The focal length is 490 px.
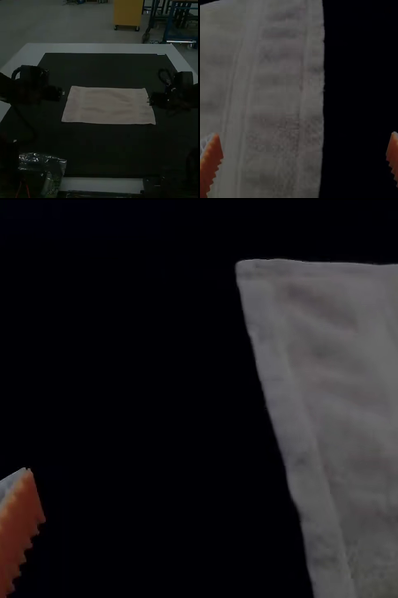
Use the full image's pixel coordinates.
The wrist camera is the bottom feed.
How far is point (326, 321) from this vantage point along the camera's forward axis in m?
0.257

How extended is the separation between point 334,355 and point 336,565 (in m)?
0.109

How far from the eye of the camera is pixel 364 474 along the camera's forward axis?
21.1cm

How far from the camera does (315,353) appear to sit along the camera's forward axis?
246mm

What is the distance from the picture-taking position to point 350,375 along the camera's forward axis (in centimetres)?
23.9

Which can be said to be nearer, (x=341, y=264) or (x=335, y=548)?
(x=335, y=548)

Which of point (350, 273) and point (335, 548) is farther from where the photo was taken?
point (350, 273)

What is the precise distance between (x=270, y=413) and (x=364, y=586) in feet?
0.308

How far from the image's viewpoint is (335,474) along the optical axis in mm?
212

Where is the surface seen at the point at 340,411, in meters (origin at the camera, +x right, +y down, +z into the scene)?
(0.068, 0.006, 0.228)

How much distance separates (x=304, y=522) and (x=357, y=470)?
0.117 ft

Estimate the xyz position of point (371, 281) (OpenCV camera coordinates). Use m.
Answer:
(0.104, -0.072, 0.273)

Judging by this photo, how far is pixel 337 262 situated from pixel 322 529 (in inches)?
6.58

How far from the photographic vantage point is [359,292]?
269mm

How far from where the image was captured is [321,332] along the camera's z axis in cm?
25.3

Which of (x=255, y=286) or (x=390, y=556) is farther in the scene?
(x=255, y=286)

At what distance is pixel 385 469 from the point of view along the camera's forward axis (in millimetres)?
211
